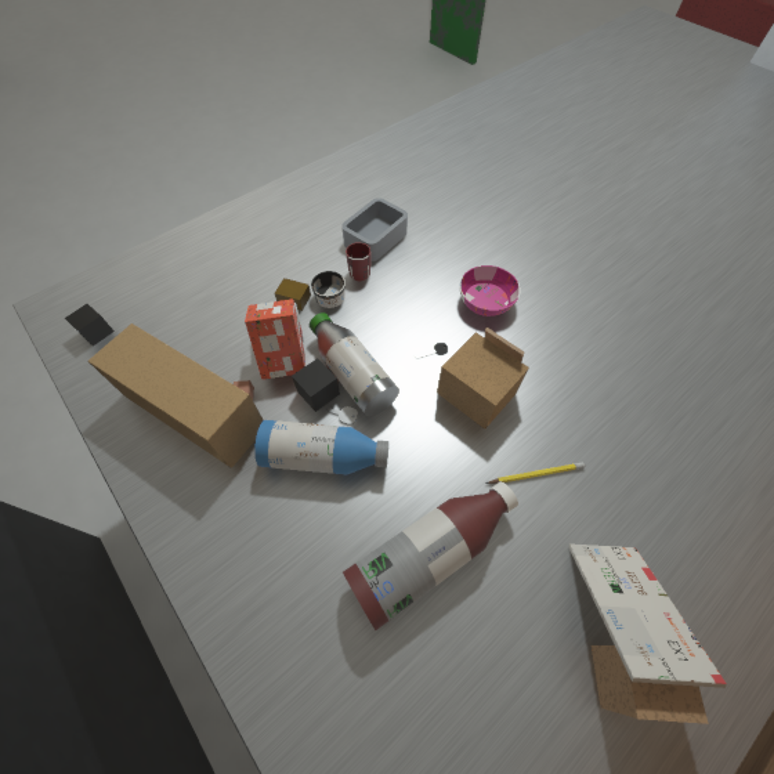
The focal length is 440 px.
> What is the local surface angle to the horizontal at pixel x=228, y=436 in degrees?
approx. 90 degrees
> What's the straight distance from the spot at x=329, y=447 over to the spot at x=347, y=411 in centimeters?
approx. 8.6 cm
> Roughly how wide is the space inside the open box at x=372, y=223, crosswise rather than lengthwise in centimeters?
approx. 5.5 cm
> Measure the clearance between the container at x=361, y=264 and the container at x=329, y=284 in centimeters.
approx. 2.1 cm
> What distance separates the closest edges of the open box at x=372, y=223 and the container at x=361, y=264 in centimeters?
approx. 1.1 cm
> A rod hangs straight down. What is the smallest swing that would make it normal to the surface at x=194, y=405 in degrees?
approx. 0 degrees
